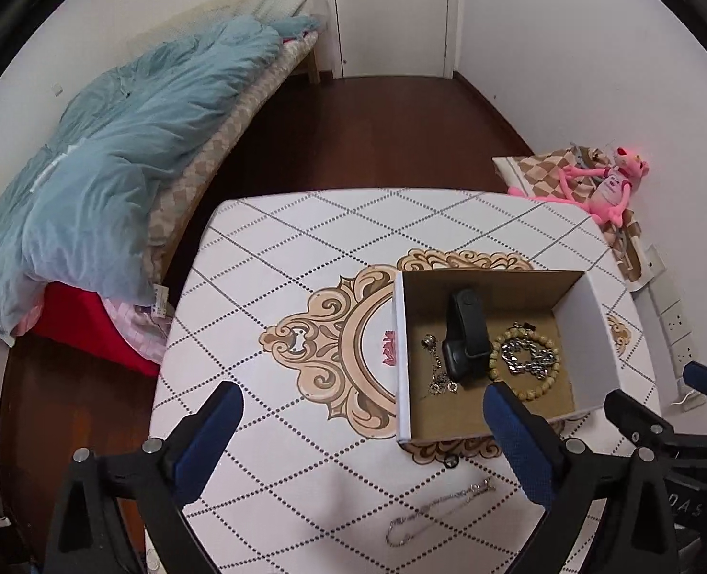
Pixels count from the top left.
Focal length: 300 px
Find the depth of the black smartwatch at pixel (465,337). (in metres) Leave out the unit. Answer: 0.207
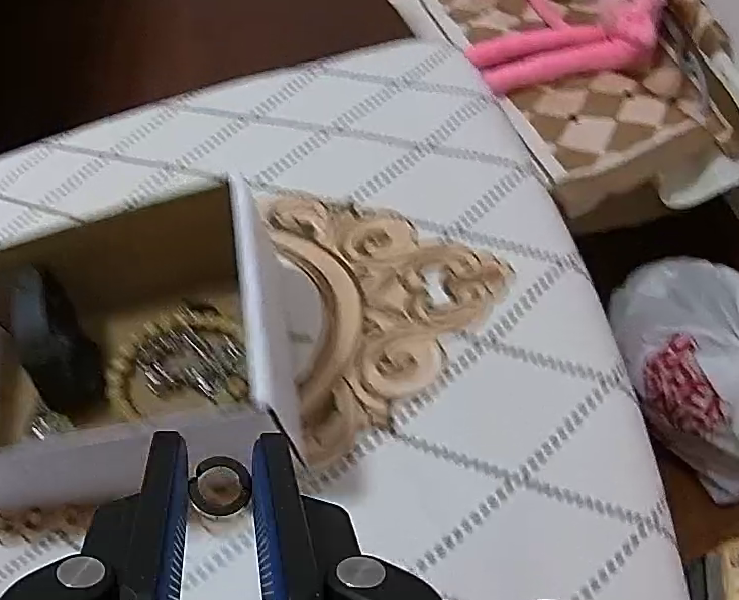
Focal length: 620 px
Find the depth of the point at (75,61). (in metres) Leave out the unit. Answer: 1.381
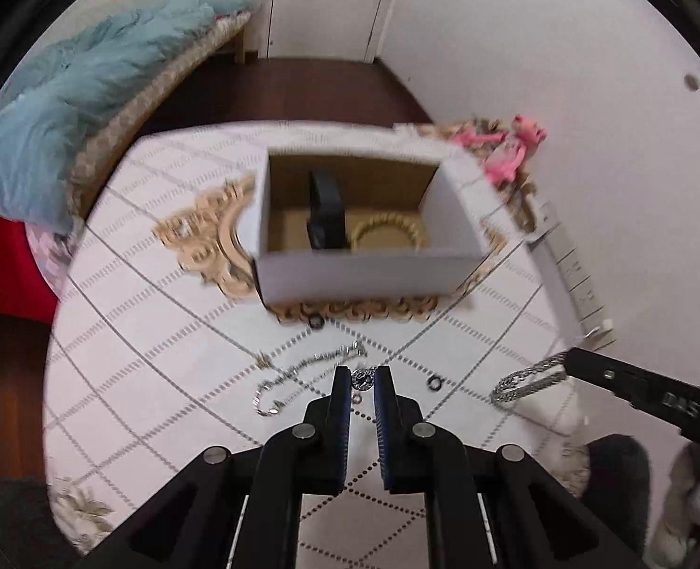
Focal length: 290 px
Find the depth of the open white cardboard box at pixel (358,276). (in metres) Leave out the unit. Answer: 0.217
